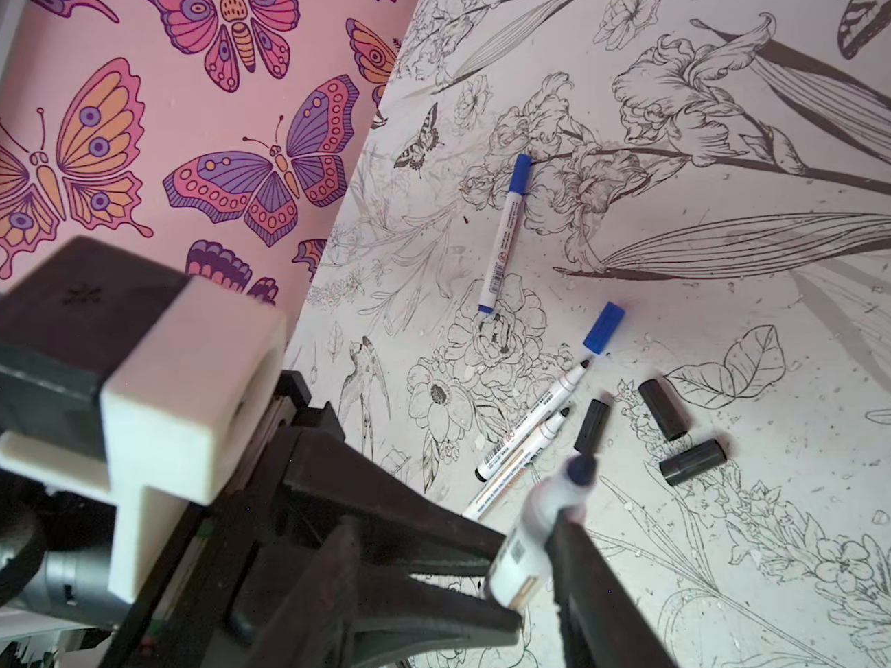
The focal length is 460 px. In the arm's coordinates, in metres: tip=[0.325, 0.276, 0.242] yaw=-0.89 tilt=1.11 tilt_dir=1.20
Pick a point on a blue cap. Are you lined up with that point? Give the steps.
Blue cap: pixel (613, 311)
Spot straight below the gripper: (755, 522)
Error right in the image ≈ -0.053 m
Error up in the image ≈ 0.123 m
Image right, in the arm's axes = (cos(yaw), sin(yaw)) = (cos(-0.89), sin(-0.89)) = (0.629, -0.777)
Image up, in the arm's axes = (-sin(yaw), cos(yaw)) = (0.777, 0.629)
Move = error right × image right + error up × image up = -0.053 × (0.629, -0.777) + 0.123 × (0.777, 0.629) = (0.062, 0.119) m
New position = tip + move = (0.325, 0.276) + (0.062, 0.119) = (0.387, 0.395) m
Length of the move = √(0.062² + 0.119²) = 0.134 m
Lined up (within 0.02 m)? 0.134 ≥ 0.02, so no
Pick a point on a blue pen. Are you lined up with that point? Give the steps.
Blue pen: pixel (513, 208)
Spot straight below the gripper: (755, 522)
Error right in the image ≈ -0.129 m
Error up in the image ≈ 0.235 m
Image right, in the arm's axes = (cos(yaw), sin(yaw)) = (cos(-0.89), sin(-0.89)) = (0.629, -0.777)
Image up, in the arm's axes = (-sin(yaw), cos(yaw)) = (0.777, 0.629)
Move = error right × image right + error up × image up = -0.129 × (0.629, -0.777) + 0.235 × (0.777, 0.629) = (0.101, 0.248) m
New position = tip + move = (0.325, 0.276) + (0.101, 0.248) = (0.426, 0.524) m
Length of the move = √(0.101² + 0.248²) = 0.268 m
Lined up (within 0.02 m)? 0.268 ≥ 0.02, so no
